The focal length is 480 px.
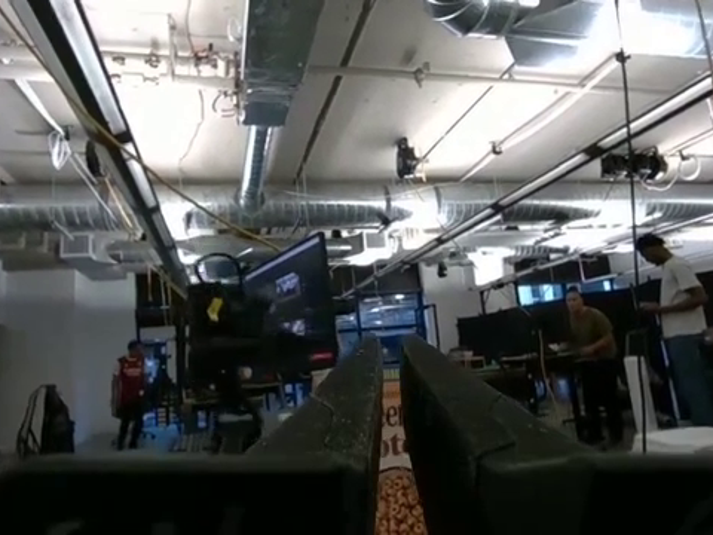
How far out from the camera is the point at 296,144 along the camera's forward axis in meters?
4.153

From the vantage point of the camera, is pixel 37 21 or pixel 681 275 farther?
pixel 681 275

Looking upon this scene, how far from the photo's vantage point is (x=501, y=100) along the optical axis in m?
3.763

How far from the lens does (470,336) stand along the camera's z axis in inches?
213.08

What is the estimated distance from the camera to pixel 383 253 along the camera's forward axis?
217.66 inches

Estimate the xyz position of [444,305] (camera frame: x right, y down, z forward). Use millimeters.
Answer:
(1014, 438, 5566)

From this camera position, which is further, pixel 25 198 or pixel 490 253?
pixel 490 253

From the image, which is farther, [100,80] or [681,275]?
[681,275]

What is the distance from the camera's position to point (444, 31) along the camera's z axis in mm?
2999

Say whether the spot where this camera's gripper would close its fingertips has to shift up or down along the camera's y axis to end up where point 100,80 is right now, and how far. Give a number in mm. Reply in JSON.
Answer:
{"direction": "up", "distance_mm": 791}

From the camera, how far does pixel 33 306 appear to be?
16.774 feet

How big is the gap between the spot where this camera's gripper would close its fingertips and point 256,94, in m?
2.887

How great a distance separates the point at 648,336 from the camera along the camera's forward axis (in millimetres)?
4131

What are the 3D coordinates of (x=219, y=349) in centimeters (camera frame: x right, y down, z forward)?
(-20.3, 12.2, 70.9)

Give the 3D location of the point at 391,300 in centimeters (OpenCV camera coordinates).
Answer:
(39.7, 38.3, 551.8)

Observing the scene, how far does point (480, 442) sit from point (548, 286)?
5.889 metres

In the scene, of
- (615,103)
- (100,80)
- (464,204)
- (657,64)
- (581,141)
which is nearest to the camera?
(100,80)

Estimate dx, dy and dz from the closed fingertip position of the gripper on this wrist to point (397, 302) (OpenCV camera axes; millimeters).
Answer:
(457, 381, 5417)

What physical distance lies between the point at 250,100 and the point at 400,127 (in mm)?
1555

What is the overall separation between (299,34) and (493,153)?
261.7 cm

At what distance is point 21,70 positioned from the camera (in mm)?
2389

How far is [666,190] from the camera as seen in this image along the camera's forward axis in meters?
5.202

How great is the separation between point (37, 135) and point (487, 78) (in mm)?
3293

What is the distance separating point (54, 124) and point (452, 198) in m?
3.498

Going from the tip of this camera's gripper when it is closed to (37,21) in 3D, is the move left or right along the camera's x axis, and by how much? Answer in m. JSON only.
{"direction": "left", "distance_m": 1.096}

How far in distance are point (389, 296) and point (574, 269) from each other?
2.161 metres

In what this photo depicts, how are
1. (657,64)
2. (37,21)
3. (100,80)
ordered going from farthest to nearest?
1. (657,64)
2. (100,80)
3. (37,21)
